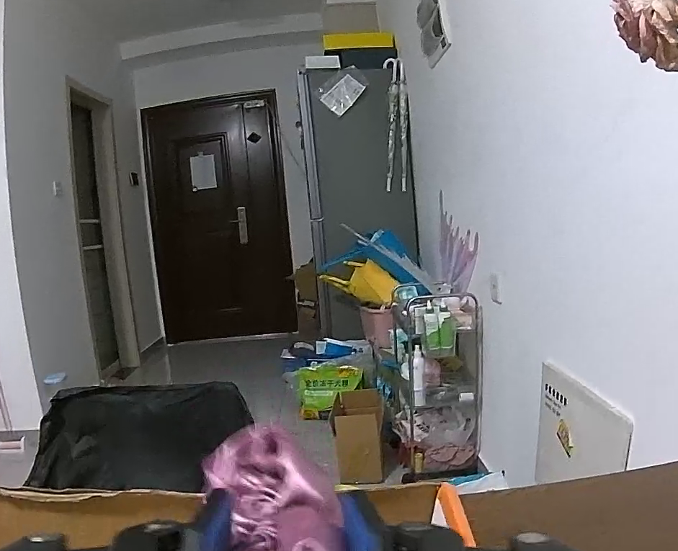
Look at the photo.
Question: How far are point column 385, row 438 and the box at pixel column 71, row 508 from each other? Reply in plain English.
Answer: Approximately 6.0 feet.

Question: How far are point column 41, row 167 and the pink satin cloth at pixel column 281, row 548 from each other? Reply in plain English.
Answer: Approximately 10.0 feet.

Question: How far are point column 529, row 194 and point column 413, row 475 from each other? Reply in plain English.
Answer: Approximately 3.5 feet.

